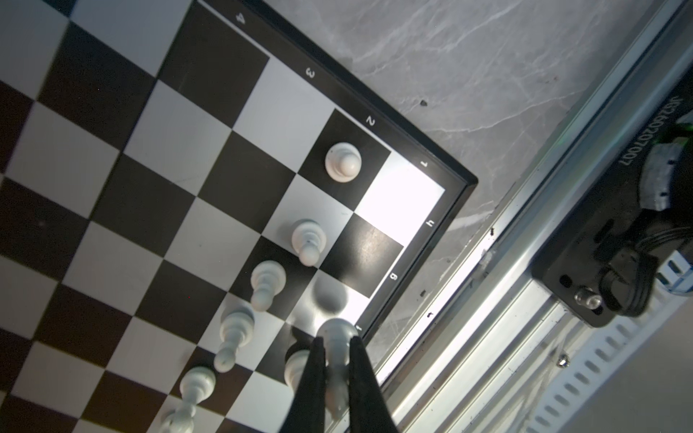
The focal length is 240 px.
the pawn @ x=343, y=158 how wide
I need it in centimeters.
About 1.6 centimeters
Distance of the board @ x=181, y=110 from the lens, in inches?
About 3.9 inches
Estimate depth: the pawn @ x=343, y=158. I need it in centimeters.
About 10.3 centimeters
